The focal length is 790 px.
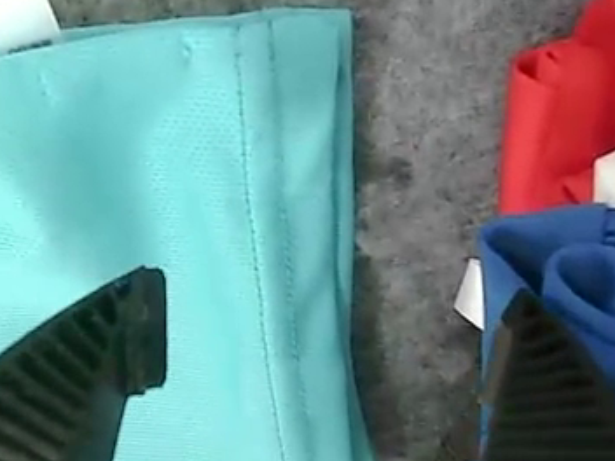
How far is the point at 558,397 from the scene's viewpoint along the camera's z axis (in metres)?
0.105

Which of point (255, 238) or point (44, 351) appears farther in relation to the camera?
point (255, 238)

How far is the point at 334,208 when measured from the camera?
0.606 ft

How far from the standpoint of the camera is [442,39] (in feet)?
0.558

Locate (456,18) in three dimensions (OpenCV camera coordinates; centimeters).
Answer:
(3.2, -4.5, 16.8)

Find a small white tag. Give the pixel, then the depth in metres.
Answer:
[13,13], 0.155 metres

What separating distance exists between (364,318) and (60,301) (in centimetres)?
7.7

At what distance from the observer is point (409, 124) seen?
0.179 metres

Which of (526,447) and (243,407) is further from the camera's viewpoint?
(243,407)

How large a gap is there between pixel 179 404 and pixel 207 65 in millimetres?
97

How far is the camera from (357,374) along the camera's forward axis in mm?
216

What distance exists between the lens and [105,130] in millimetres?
171

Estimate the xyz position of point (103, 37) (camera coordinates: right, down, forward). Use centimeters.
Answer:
(-4.2, -4.0, 15.9)

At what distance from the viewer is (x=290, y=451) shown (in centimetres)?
21.9

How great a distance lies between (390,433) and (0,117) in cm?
13.5

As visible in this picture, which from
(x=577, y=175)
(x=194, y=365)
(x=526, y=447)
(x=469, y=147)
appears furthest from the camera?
(x=194, y=365)

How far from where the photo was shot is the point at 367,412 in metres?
0.222

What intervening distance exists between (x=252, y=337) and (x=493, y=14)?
96mm
